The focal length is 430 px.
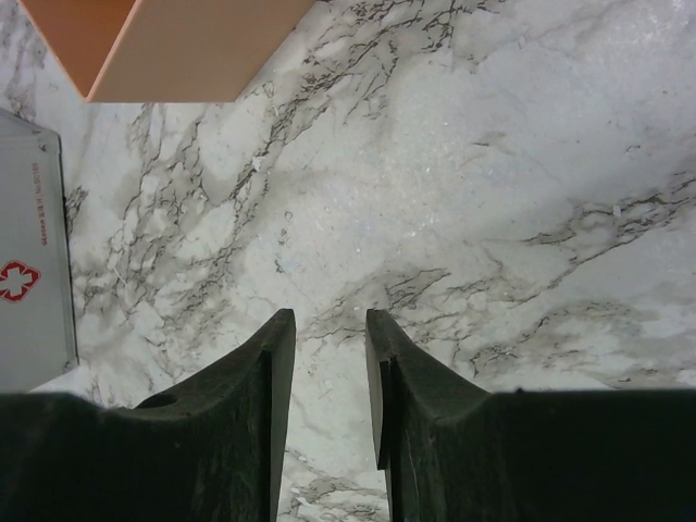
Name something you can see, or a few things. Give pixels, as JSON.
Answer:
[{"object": "orange mesh organizer", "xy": [174, 44]}]

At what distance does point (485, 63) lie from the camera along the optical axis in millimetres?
182

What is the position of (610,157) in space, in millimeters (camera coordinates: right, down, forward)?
(105, -43, 170)

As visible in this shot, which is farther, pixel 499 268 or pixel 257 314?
pixel 257 314

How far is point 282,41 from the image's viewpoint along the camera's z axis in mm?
224

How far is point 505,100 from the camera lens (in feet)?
0.600

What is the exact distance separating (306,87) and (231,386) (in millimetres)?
187

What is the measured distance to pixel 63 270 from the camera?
0.398 metres

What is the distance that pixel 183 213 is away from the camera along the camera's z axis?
0.304 meters

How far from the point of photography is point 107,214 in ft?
1.146

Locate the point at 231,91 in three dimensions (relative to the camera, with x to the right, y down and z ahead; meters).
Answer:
(-0.067, -0.097, 0.240)

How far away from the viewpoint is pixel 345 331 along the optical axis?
0.263 m

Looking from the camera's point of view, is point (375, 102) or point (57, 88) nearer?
point (375, 102)

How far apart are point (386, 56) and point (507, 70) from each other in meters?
0.056

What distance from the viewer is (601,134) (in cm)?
16.9

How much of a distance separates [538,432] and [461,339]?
0.202 metres

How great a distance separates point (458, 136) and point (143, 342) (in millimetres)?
325

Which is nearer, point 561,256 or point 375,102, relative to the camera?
point 561,256
